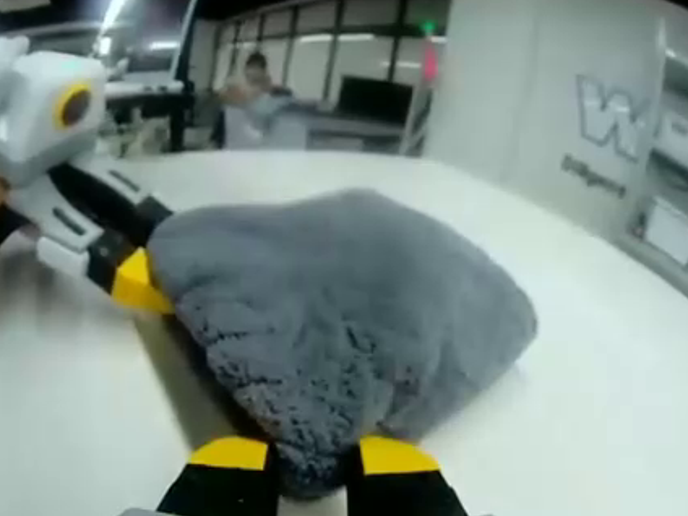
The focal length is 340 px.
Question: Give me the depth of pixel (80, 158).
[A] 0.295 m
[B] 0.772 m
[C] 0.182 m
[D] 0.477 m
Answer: C

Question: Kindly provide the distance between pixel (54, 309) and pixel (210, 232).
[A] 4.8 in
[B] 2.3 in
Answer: A

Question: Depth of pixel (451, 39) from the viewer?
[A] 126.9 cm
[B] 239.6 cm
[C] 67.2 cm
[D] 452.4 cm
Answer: B

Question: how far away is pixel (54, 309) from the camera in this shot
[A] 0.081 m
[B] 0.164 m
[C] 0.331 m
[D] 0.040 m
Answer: B

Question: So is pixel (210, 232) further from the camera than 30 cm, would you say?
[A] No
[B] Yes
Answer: A

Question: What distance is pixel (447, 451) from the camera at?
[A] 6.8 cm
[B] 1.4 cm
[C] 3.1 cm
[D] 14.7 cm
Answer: D

